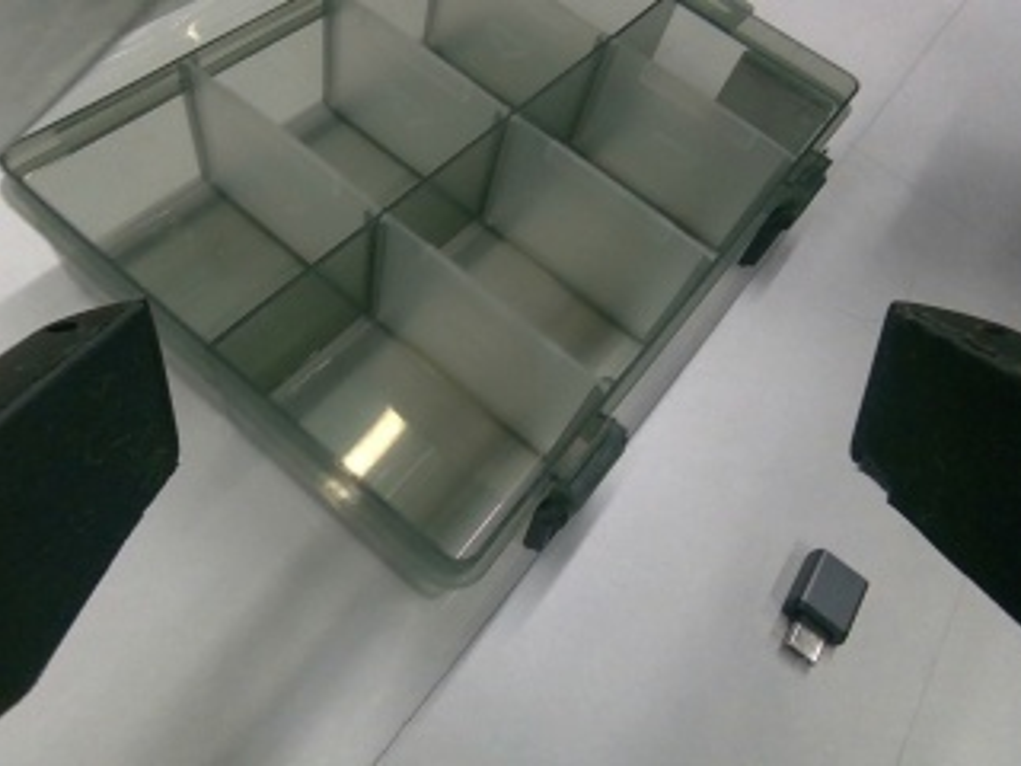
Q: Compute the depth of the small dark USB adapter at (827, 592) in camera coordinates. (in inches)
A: 6.6 in
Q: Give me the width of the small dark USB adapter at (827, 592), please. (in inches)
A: 0.6 in
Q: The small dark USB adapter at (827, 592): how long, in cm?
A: 2.4 cm
